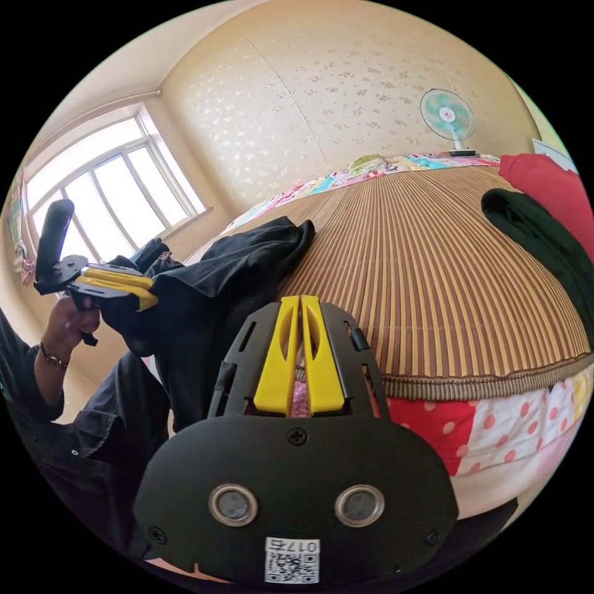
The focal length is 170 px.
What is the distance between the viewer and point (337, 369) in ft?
0.236

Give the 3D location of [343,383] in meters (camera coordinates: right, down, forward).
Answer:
(0.020, 0.033, 0.065)

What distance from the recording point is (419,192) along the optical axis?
0.326m

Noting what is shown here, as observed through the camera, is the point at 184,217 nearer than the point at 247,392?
No

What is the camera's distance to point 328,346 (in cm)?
8.3

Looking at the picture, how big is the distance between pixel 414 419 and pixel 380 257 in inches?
7.43

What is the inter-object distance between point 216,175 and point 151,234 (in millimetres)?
1144

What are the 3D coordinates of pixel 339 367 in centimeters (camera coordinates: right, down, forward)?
(1.9, 2.8, 7.2)

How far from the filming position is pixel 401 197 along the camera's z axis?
0.347 m

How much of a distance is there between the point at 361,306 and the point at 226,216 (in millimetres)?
2484

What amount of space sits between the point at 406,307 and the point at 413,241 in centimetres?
12.9

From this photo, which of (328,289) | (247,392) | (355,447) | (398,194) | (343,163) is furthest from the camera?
(343,163)

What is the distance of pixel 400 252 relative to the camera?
19.6cm

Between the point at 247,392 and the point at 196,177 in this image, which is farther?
the point at 196,177

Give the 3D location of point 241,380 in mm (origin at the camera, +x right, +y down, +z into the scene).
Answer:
(-23, 32, 66)

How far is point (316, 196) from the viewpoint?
2.599 ft

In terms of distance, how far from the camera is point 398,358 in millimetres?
110

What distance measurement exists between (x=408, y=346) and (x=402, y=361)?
0.043 feet

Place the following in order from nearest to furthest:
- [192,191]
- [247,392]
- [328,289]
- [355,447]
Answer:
[355,447] < [247,392] < [328,289] < [192,191]

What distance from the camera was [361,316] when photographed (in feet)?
0.507

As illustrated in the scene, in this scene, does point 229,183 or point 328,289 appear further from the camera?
point 229,183

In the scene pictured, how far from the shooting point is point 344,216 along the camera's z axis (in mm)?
392

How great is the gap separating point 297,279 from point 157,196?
8.344ft
